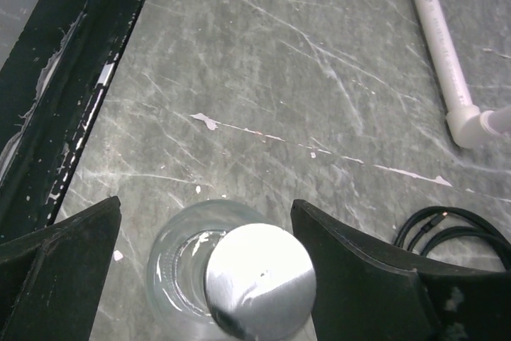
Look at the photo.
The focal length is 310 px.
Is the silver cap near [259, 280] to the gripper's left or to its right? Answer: right
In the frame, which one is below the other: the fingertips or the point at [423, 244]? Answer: the point at [423, 244]
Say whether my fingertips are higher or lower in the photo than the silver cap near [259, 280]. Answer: higher
